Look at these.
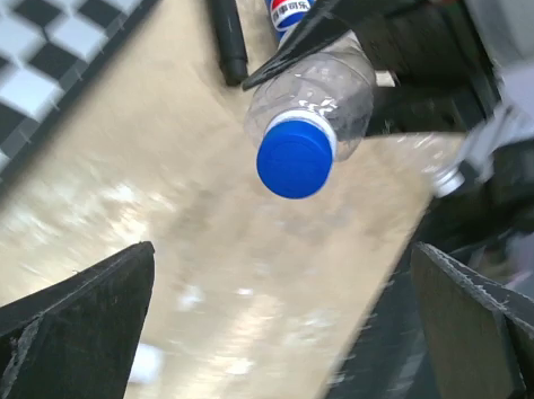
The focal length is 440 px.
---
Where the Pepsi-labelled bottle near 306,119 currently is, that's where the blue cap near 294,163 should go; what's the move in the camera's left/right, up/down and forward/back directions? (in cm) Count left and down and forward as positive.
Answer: (-0.5, -1.8, +1.2)
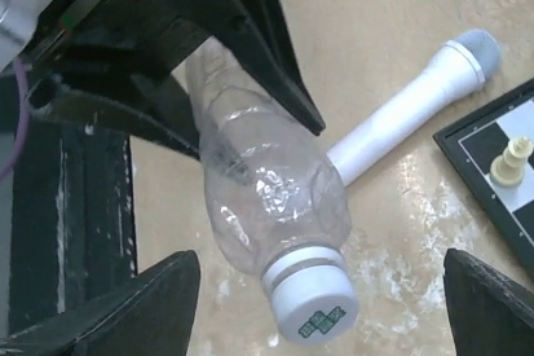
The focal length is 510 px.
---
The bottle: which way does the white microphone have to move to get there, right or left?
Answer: left
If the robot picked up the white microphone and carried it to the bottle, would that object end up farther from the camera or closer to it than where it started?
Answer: closer
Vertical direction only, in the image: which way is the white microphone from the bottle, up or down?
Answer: up
